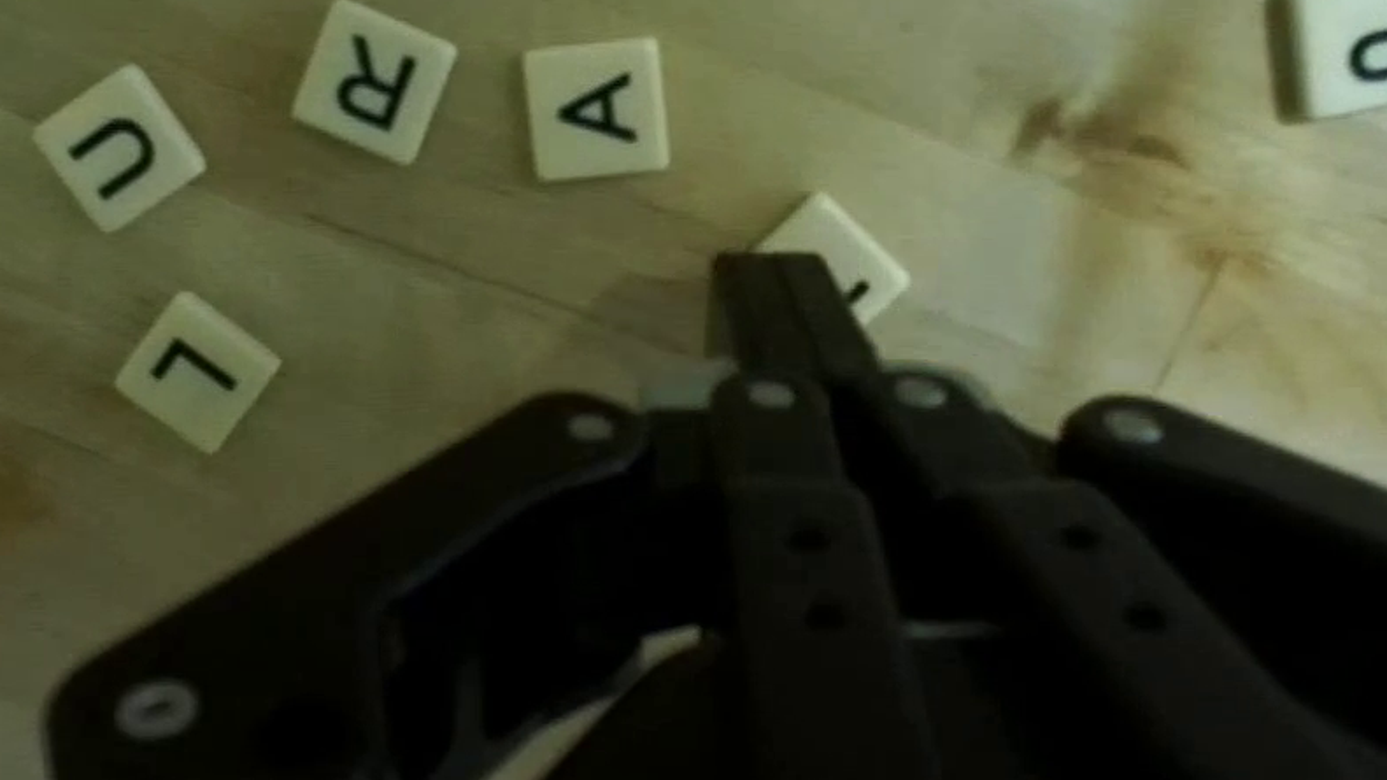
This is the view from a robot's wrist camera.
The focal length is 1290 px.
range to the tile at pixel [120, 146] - 7.3 in
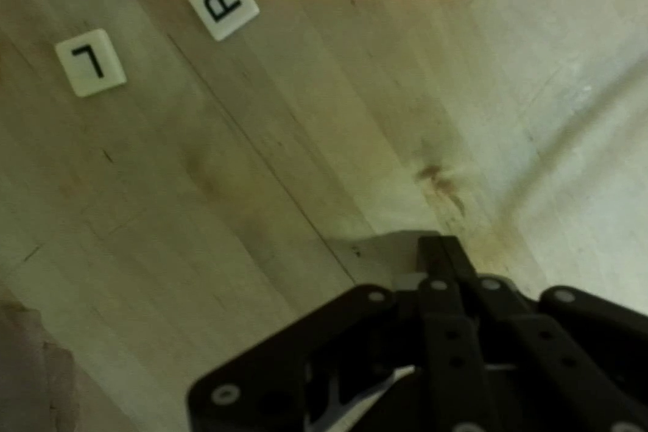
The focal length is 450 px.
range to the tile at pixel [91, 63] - 6.2 in
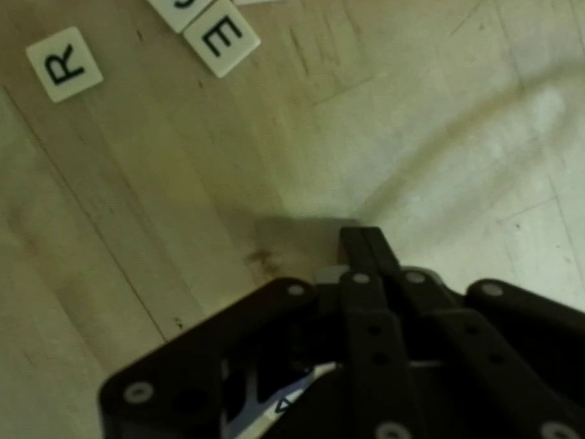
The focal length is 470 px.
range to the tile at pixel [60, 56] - 5.9 in
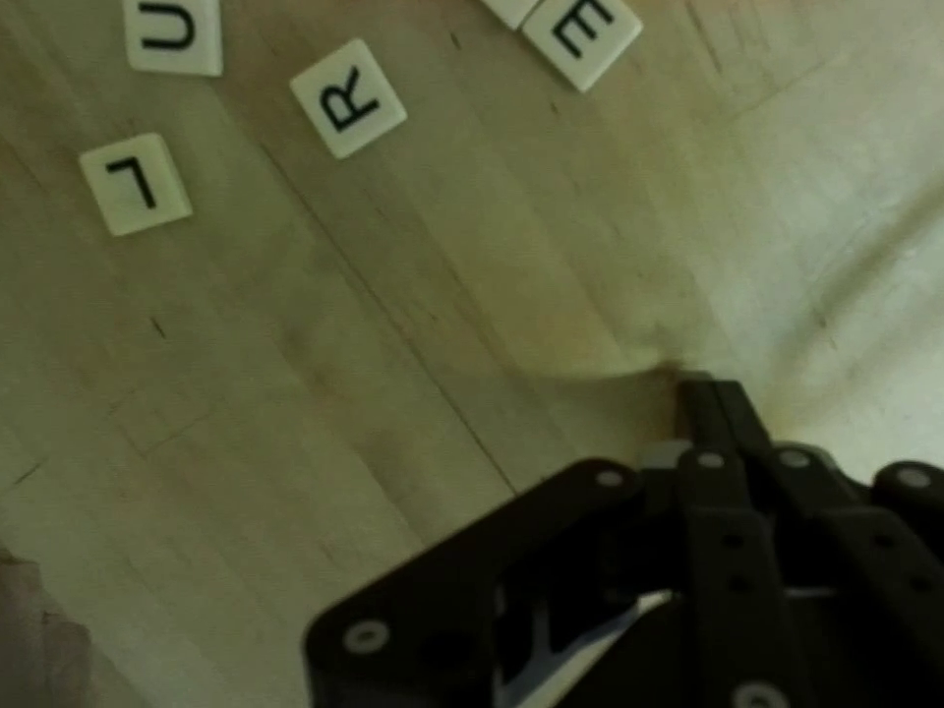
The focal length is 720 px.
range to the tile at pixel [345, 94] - 6.1 in
